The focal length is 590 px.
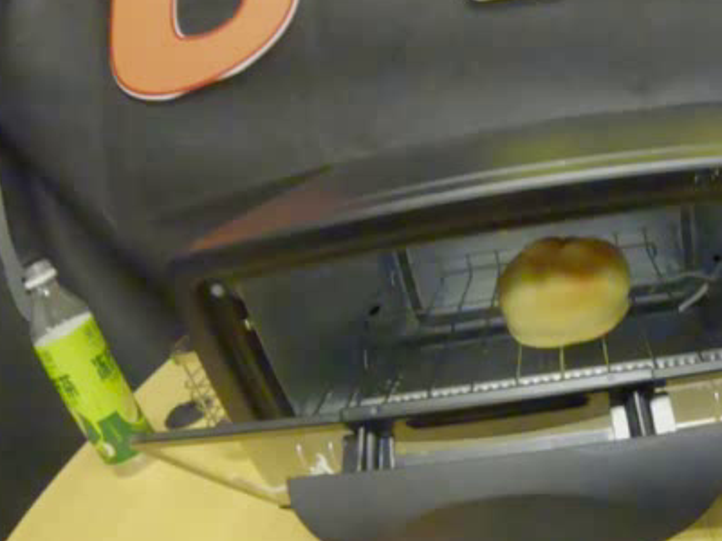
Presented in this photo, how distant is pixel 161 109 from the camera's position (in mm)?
672

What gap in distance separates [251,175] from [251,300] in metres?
0.426

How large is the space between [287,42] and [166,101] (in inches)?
6.58

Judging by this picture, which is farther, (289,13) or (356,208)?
(289,13)

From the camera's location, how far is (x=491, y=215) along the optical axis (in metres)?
0.195

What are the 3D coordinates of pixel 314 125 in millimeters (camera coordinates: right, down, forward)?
(-61, -176, 624)

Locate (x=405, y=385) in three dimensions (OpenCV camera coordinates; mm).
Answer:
(26, 80, 358)

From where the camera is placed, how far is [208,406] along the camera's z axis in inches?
17.59

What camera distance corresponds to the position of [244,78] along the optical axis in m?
0.637

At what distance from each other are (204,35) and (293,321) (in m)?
0.524

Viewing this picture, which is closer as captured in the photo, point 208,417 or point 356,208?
point 356,208

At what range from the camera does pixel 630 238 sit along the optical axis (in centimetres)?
39.5

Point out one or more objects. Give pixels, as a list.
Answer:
- dark handle (515, 507)
- black toaster oven (609, 296)
- green-labelled bottle (82, 377)

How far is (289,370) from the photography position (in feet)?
0.906

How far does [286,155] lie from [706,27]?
0.455 metres

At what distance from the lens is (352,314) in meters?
0.368

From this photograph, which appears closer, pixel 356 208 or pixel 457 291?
pixel 356 208

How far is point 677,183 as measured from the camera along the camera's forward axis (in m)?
0.174
